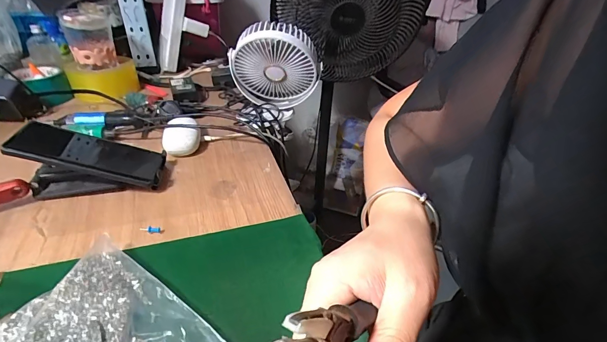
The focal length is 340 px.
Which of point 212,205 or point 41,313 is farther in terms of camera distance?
point 212,205

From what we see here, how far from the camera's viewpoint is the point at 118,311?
291 millimetres

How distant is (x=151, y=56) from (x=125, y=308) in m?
0.675

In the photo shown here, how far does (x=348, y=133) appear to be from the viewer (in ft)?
4.558

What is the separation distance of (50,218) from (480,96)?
465 millimetres

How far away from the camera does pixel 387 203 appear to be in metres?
0.227

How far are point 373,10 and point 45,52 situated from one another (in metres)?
0.753

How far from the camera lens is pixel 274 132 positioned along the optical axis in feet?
2.009

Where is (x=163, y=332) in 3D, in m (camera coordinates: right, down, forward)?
(-0.118, 0.136, 0.286)

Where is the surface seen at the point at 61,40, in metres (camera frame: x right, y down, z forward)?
(-0.505, -0.273, 0.710)

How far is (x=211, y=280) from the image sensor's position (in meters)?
0.333

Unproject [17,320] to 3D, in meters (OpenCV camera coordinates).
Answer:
(-0.224, 0.117, 0.267)

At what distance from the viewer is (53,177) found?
0.433 meters

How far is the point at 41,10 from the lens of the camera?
731 millimetres

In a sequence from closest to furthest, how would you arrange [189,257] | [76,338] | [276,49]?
[76,338], [189,257], [276,49]

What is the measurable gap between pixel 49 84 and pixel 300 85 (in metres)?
0.470

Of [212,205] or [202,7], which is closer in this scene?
[212,205]

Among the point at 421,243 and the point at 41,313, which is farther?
the point at 41,313

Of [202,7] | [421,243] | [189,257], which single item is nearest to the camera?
[421,243]

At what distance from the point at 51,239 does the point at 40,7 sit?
2.042ft

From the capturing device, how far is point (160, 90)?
2.377 ft

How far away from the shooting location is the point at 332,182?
1513 millimetres

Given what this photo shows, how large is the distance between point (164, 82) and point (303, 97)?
1.093ft
